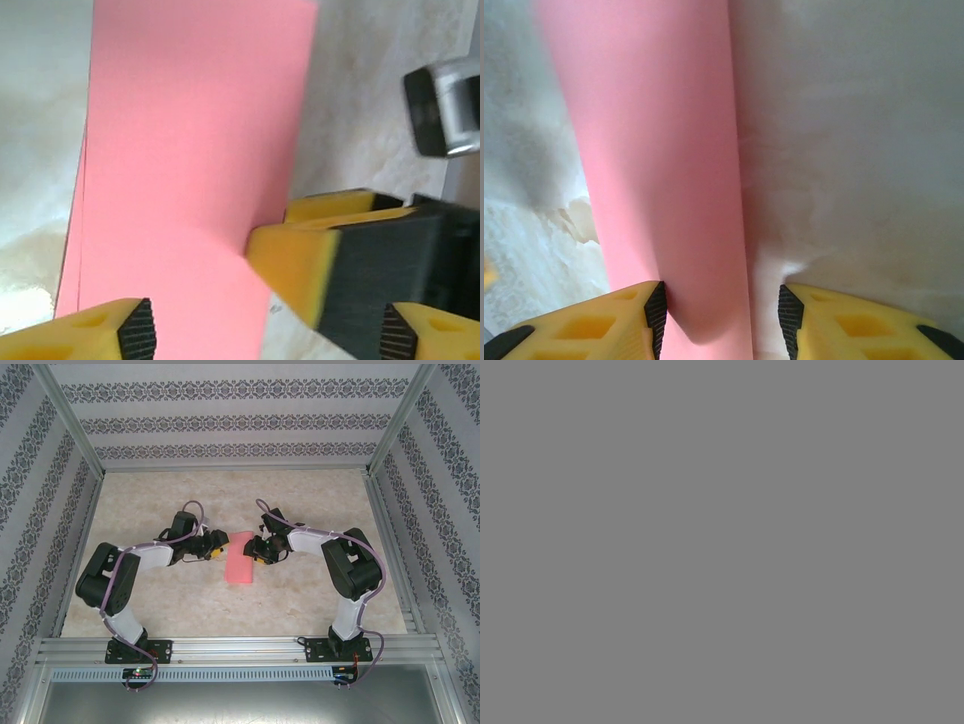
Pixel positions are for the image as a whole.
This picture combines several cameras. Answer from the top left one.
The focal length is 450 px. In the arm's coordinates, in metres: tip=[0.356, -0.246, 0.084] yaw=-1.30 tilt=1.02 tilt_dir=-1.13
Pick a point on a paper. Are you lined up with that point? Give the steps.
Paper: at (193, 144)
Where the gripper would land, going straight down: (62, 237)
Gap right in the picture ~ 0.052 m
Gap up in the picture ~ 0.017 m
Picture right, in the arm's axes = (cos(yaw), sin(yaw)) = (cos(-1.30), sin(-1.30)) = (0.267, -0.964)
Picture up, in the arm's axes = (-sin(yaw), cos(yaw)) = (0.964, 0.267)
Move = gap right * picture right + gap up * picture up = 0.052 * (0.267, -0.964) + 0.017 * (0.964, 0.267) = (0.030, -0.046) m
New position = tip + move = (0.356, -0.246) + (0.030, -0.046) = (0.386, -0.292) m
Distance to move = sqrt(0.030**2 + (-0.046)**2) = 0.055 m
Lined up (within 0.02 m)? 0.055 >= 0.02, so no
